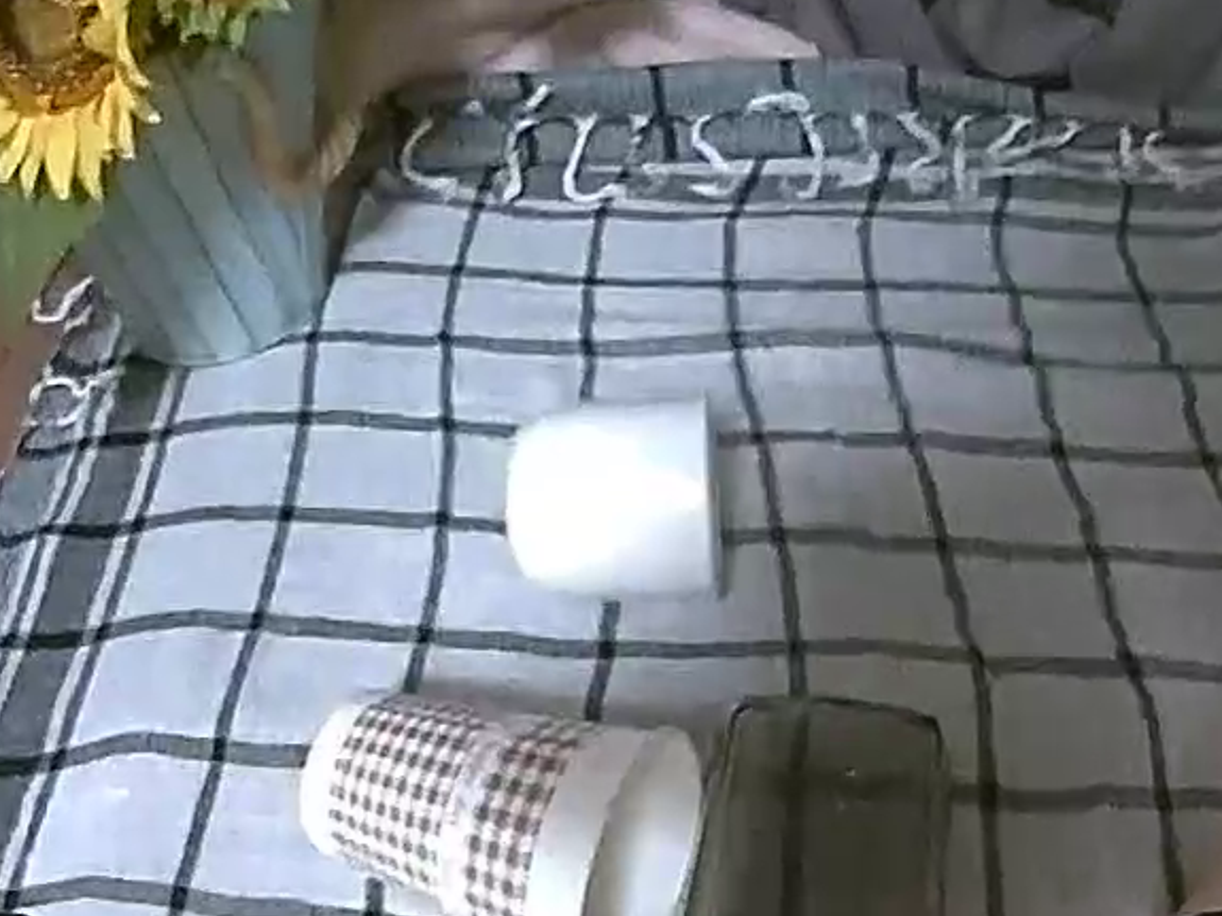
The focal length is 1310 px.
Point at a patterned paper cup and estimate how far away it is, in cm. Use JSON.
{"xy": [536, 832], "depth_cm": 31.5}
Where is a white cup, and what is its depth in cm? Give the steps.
Pixel: (606, 485)
Endpoints: (505, 505), (716, 496)
Size in pixels = sqrt((716 - 505)**2 + (505 - 496)**2) = 211 px
True size ~ 6.6 cm
Distance = focal length * true size / size in pixels = 1310 * 6.6 / 211 = 41.0 cm
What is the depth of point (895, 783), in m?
0.391
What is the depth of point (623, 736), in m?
0.331
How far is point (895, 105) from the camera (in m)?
0.596
